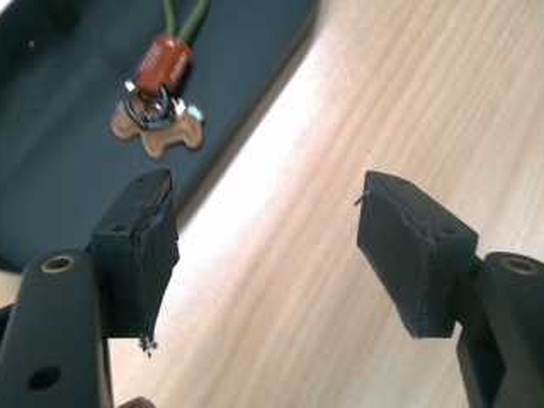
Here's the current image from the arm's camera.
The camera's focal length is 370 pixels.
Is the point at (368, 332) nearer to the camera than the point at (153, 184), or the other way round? The point at (153, 184)
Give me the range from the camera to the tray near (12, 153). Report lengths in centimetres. 22.1 centimeters
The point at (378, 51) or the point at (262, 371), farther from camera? The point at (378, 51)
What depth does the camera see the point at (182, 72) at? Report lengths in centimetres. 23.2 centimeters
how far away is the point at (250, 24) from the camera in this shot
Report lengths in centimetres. 24.8 centimeters
